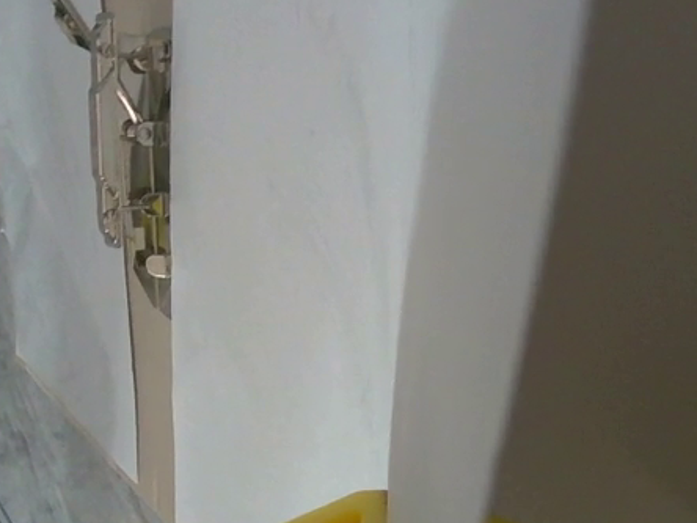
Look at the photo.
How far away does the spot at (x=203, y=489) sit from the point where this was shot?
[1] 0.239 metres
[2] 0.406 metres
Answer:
[1] 0.239 metres
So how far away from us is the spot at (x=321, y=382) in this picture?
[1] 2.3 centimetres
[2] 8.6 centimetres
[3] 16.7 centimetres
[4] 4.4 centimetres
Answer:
[3] 16.7 centimetres
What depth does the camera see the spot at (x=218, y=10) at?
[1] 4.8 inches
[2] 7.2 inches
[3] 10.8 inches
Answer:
[2] 7.2 inches
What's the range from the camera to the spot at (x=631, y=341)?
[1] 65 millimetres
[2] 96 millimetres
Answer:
[2] 96 millimetres
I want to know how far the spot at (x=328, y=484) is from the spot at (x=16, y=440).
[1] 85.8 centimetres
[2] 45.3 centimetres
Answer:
[2] 45.3 centimetres
